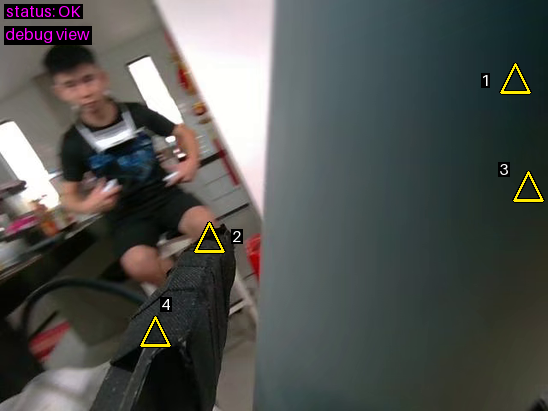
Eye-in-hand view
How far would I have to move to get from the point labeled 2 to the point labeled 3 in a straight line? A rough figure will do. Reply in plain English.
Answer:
The straight-line distance between the point labeled 2 and the point labeled 3 is 3 inches.
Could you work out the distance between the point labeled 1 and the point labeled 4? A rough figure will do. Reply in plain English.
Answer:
The point labeled 4 lies at a distance from the point labeled 1 of about 3 inches.
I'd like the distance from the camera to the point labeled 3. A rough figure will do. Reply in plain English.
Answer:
Along the camera's viewing axis, the point labeled 3 is 2 inches out.
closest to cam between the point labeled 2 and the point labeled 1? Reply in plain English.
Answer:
Looking at the point labeled 2 and the point labeled 1, the camera sits closer to the point labeled 1.
